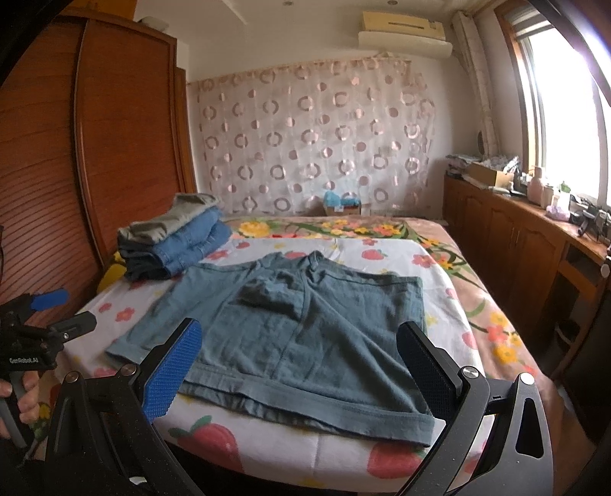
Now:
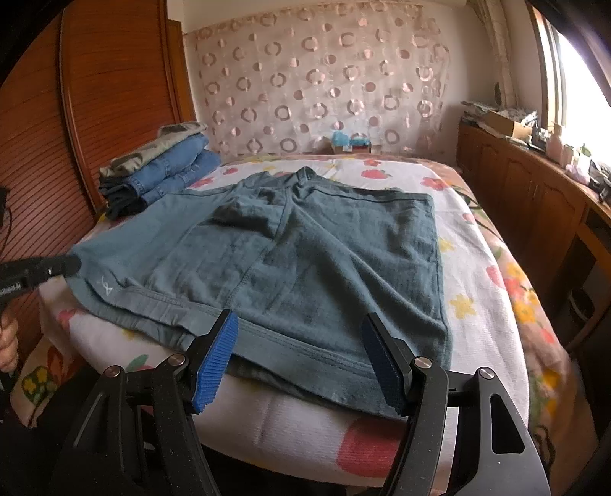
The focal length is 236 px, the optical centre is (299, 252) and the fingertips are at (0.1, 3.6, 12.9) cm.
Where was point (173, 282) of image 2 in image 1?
[219, 355]
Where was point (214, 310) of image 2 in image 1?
[265, 380]
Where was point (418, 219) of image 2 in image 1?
[410, 301]
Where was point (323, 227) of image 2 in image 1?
[337, 312]
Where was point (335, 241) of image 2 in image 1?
[349, 325]
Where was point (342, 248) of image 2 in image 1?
[356, 331]
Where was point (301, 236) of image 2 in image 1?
[323, 321]
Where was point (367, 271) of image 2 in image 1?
[375, 348]
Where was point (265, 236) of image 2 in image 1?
[292, 319]
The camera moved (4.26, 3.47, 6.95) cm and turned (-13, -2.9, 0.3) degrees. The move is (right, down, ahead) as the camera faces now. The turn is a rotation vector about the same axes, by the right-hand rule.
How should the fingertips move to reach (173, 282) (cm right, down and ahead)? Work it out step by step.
In image 1: (219, 355)
Lens distortion: too large to triangulate
Depth by eye ≈ 20.4 cm
Right of the camera ≈ -12.2 cm
Down from the camera ≈ 2.9 cm
From the fingertips = (right, down, depth) - fingertips = (-12.2, 2.9, 20.4) - (0.1, 3.6, 12.9) = (-12.3, -0.7, 7.5) cm
Between the fingers? no
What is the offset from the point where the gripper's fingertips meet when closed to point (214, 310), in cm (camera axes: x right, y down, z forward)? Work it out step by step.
In image 1: (265, 380)
Lens distortion: significant, but it mostly cancels in the depth
Without the rotation = (265, 380) rotated by (13, 2.9, -0.3) degrees = (280, 317)
Disparity in x = 280 - 214 = 66 px
Pixels from centre = 280 - 299 = -19 px
Depth = (focal length × move right - pixels from centre × move ahead) / disparity = (236 × 4.26 - (-19) × 6.95) / 66 = (1005.36 - (-132.05)) / 66 = 1137.41 / 66 = 17.2 cm
Right of the camera ≈ -6.7 cm
Down from the camera ≈ 4.5 cm
From the fingertips = (right, down, depth) - fingertips = (-6.7, 4.5, 17.2) - (0.1, 3.6, 12.9) = (-6.8, 0.9, 4.3) cm
Between the fingers? no
